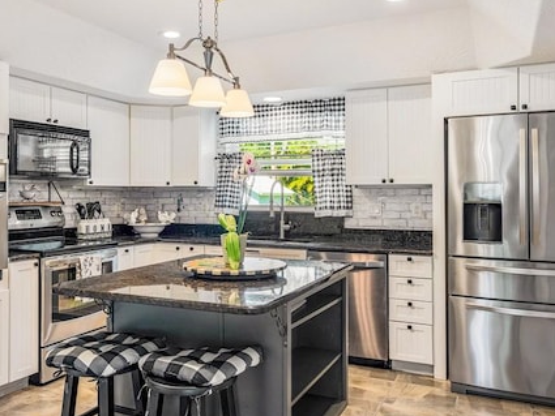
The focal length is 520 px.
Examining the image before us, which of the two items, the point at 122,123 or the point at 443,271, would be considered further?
the point at 122,123

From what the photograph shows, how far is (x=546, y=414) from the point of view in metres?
3.40

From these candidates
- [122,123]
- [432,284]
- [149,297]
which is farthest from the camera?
[122,123]

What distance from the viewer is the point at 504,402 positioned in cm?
357

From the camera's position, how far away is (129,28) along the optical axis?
4.12 m

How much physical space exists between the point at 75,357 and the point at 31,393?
5.74ft

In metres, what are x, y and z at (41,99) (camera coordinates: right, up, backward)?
(-1.92, 0.88, -4.08)

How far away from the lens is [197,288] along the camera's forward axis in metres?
2.31

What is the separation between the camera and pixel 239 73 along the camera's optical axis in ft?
15.5

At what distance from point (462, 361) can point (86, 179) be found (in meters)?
3.39

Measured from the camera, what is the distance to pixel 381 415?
3307 millimetres

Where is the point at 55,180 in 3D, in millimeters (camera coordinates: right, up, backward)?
(-1967, 243, -4478)

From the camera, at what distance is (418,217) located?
4.64 metres

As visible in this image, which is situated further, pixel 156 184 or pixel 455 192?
pixel 156 184

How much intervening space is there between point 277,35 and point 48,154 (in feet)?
7.01

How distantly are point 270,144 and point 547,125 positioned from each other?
2.57m

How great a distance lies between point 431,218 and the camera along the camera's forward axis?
460 cm

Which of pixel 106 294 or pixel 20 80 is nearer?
pixel 106 294

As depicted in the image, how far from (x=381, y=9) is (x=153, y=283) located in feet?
8.74

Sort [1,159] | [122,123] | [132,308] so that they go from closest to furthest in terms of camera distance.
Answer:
[132,308], [1,159], [122,123]

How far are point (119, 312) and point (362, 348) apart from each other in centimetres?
227

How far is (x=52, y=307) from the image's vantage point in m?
3.73

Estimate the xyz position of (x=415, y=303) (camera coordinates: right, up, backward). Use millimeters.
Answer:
(1055, -728, -4073)
